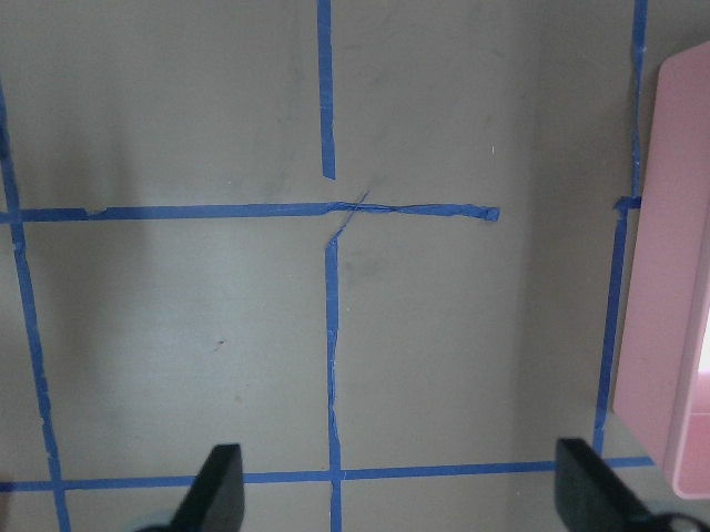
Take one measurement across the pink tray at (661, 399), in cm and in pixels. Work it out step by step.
Real size ≈ 30.0 cm
Edge pixels: (661, 68), (661, 468)
Size in pixels = 468 - 68 = 400 px
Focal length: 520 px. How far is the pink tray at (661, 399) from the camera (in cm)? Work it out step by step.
Depth = focal length × real size / size in pixels = 520 × 30.0 / 400 = 39.0 cm
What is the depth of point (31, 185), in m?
0.394
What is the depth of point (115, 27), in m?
0.374
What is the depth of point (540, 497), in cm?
47.5
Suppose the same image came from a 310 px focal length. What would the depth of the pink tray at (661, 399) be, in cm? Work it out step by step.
Depth = focal length × real size / size in pixels = 310 × 30.0 / 400 = 23.2 cm
